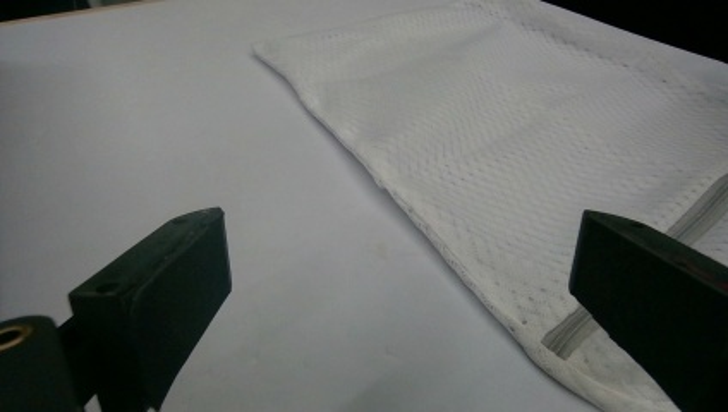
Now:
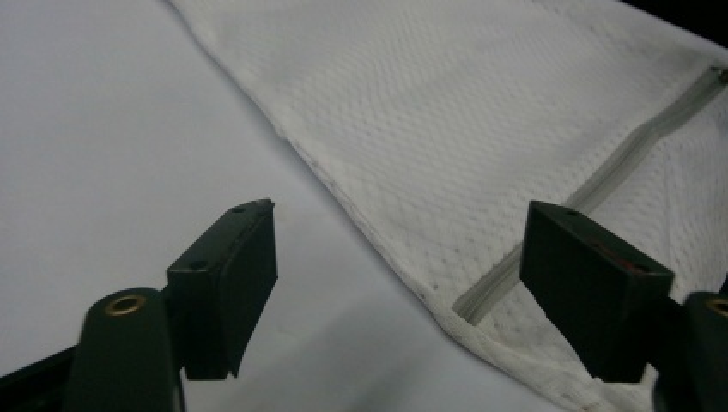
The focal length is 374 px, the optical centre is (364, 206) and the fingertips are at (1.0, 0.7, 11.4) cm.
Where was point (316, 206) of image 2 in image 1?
[412, 247]
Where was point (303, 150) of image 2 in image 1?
[399, 197]
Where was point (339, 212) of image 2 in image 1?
[432, 252]
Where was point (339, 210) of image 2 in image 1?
[432, 250]
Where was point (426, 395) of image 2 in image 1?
out of view
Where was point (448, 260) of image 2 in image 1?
[535, 298]
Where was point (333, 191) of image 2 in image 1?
[427, 234]
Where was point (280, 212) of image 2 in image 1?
[380, 251]
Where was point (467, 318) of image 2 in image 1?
[557, 352]
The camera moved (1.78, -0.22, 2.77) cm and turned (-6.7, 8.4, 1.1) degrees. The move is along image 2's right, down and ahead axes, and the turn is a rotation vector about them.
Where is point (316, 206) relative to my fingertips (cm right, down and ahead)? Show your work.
Same point in image 1: (412, 247)
Lens distortion: small
With the camera's turn undone = (412, 247) rotated by (6.7, -8.4, -1.1) degrees = (357, 202)
Shift in x = 357 - 316 = 41 px
Pixels from centre = 357 - 364 = -7 px
Depth = (focal length · move right - pixels from centre · move ahead) / shift = (374 · 1.78 - (-7) · 2.77) / 41 = (665.72 - (-19.39)) / 41 = 685.11 / 41 = 16.7 cm
Right of the camera = (x - centre x) · depth / focal length = (316 - 364) · 16.7 / 374 = -2.1 cm
Down from the camera = (y - centre y) · depth / focal length = (206 - 206) · 16.7 / 374 = 0.0 cm
From the fingertips = (right, down, depth) - fingertips = (-2.1, 0.0, 16.7) - (1.0, 0.7, 11.4) = (-3.1, -0.7, 5.3) cm
Would the fingertips close on that exact spot? no
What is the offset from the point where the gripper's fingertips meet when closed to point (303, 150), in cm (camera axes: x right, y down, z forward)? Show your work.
Same point in image 1: (399, 197)
Lens distortion: small
With the camera's turn undone = (399, 197) rotated by (6.7, -8.4, -1.1) degrees = (343, 153)
Shift in x = 343 - 303 = 40 px
Pixels from centre = 343 - 364 = -21 px
Depth = (focal length · move right - pixels from centre · move ahead) / shift = (374 · 1.78 - (-21) · 2.77) / 40 = (665.72 - (-58.17)) / 40 = 723.89 / 40 = 18.1 cm
Right of the camera = (x - centre x) · depth / focal length = (303 - 364) · 18.1 / 374 = -3.0 cm
Down from the camera = (y - centre y) · depth / focal length = (150 - 206) · 18.1 / 374 = -2.7 cm
From the fingertips = (right, down, depth) - fingertips = (-3.0, -2.7, 18.1) - (1.0, 0.7, 11.4) = (-4.0, -3.4, 6.7) cm
Would the fingertips close on that exact spot? no
